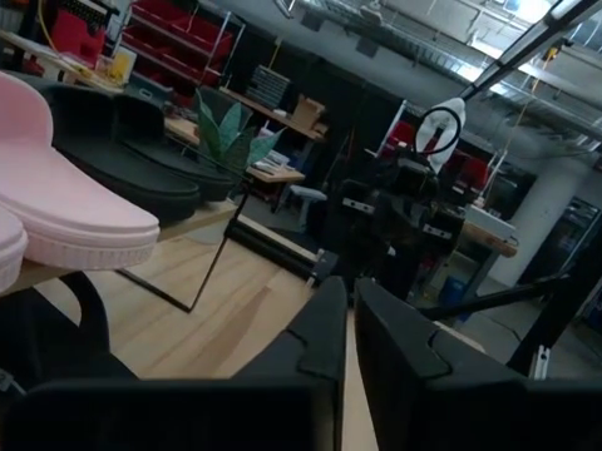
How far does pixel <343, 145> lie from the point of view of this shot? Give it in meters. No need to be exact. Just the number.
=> 4.01
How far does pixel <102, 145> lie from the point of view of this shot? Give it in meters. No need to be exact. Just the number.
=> 0.35
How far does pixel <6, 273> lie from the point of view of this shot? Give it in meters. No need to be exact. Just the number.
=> 0.16
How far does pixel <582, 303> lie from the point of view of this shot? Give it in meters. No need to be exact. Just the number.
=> 0.69
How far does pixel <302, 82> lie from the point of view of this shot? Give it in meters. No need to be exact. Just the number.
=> 4.02
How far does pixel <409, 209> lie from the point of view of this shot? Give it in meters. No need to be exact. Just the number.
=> 0.57
